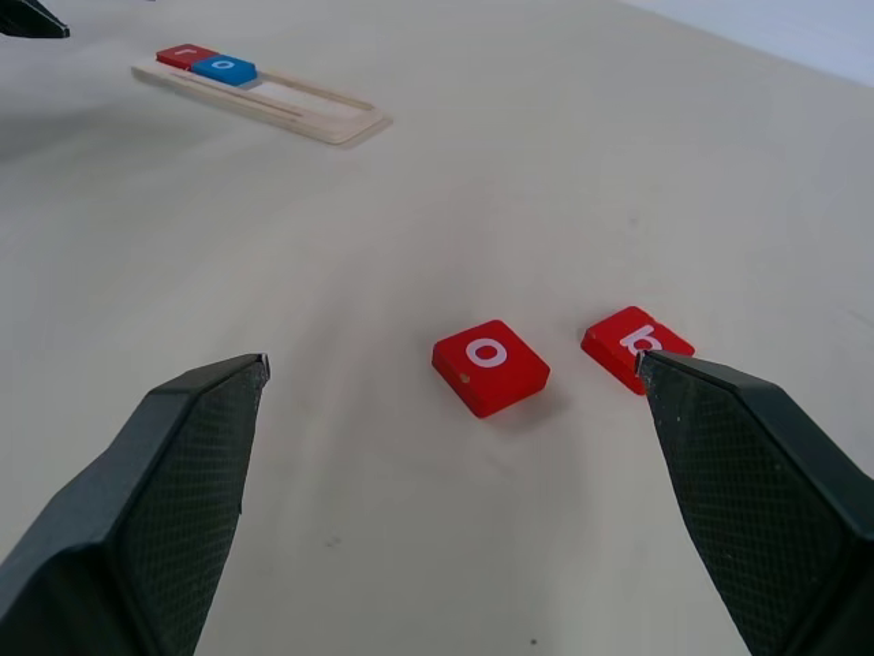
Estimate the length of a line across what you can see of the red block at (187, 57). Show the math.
Real span ≈ 3.4 cm
Opposite edges: (156, 57), (208, 57)
Span in the image = 208 − 156 = 52 px
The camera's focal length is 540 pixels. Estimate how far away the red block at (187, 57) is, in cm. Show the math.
Depth = focal length × real span ÷ span in the image = 540 × 3.4 ÷ 52 = 35.3 cm
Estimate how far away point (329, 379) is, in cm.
18.8
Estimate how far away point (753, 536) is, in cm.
6.9
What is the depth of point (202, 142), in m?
0.306
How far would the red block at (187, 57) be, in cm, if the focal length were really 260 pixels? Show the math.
Depth = focal length × real span ÷ span in the image = 260 × 3.4 ÷ 52 = 17.0 cm
